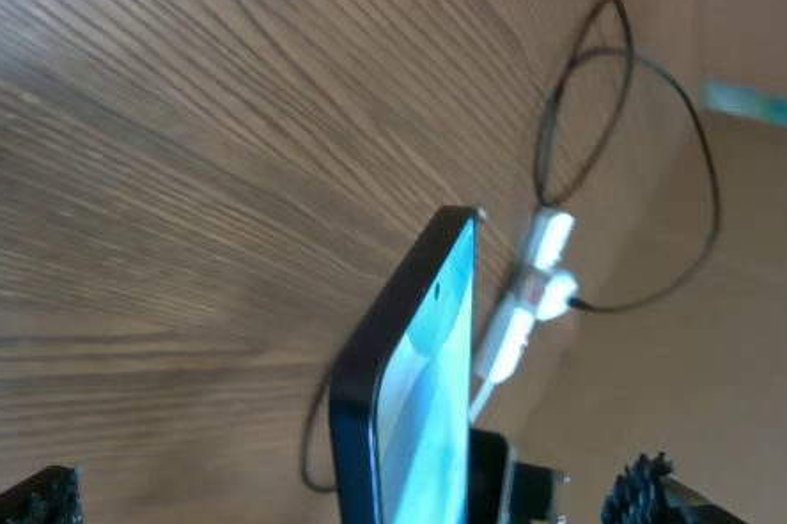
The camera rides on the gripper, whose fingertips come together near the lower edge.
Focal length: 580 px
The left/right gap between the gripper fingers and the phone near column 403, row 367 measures 1.3 centimetres to the right.
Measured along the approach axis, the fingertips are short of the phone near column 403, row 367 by 1.1 centimetres.
